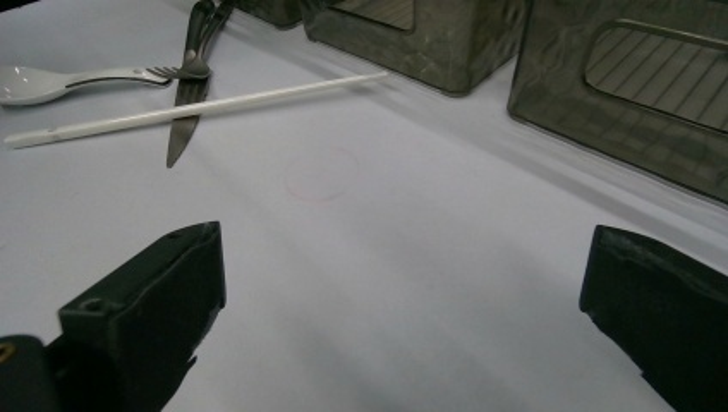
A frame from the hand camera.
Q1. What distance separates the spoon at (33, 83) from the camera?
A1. The range from the camera to the spoon at (33, 83) is 0.268 meters.

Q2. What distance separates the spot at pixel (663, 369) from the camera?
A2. The range from the camera to the spot at pixel (663, 369) is 0.066 meters.

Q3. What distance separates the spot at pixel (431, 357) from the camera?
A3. The range from the camera to the spot at pixel (431, 357) is 0.132 meters.

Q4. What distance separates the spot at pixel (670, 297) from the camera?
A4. The range from the camera to the spot at pixel (670, 297) is 0.063 meters.

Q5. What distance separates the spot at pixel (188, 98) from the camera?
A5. The range from the camera to the spot at pixel (188, 98) is 0.252 meters.

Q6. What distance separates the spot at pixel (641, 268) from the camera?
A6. The range from the camera to the spot at pixel (641, 268) is 0.067 meters.

